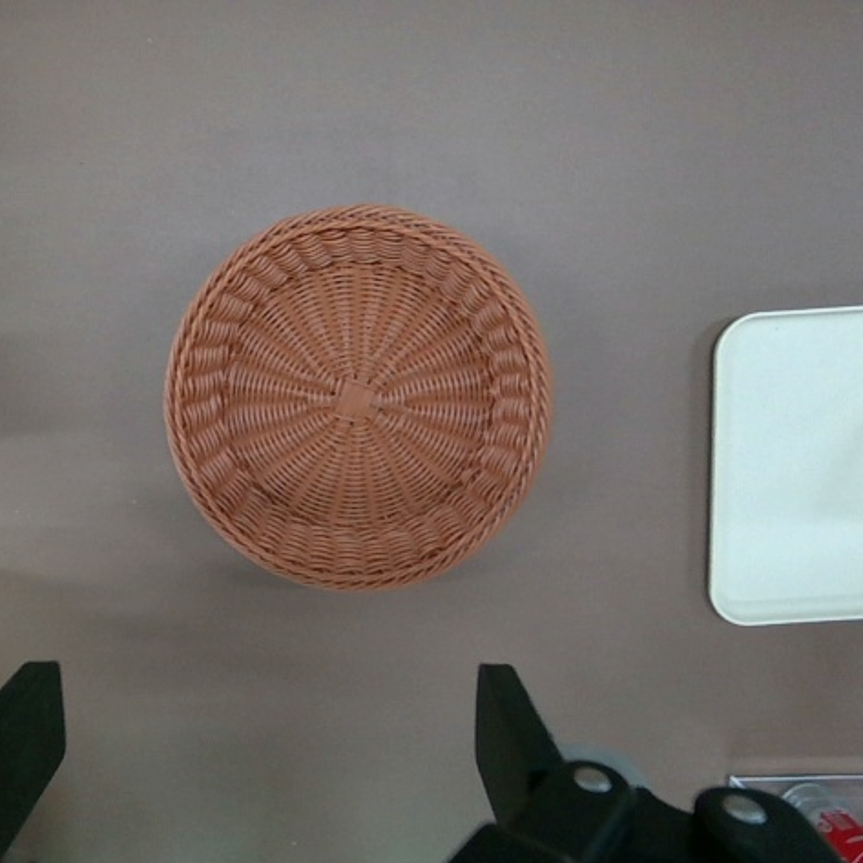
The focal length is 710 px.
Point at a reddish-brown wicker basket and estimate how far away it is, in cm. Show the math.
Position in the image: (356, 387)
Endpoints: (165, 397), (550, 397)
Size in pixels = 550 - 165 = 385 px
True size: about 29.0 cm
Distance = focal length * true size / size in pixels = 710 * 29.0 / 385 = 53.5 cm
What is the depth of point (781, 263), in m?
0.565
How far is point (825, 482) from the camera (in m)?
0.591
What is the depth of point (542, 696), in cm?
63.0
